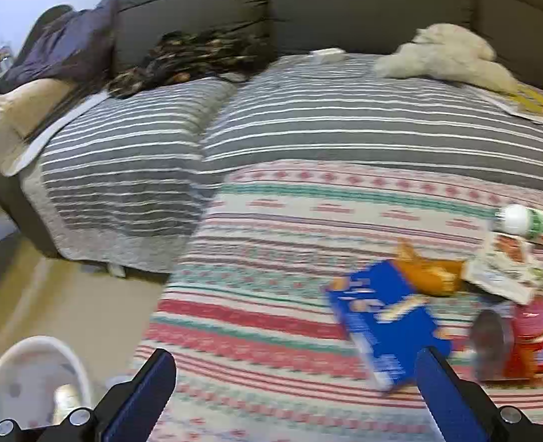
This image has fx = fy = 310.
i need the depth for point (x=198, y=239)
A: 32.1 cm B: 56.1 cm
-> A
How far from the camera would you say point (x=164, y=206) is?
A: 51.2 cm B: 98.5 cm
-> A
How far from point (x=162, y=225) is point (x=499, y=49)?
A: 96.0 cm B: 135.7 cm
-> A
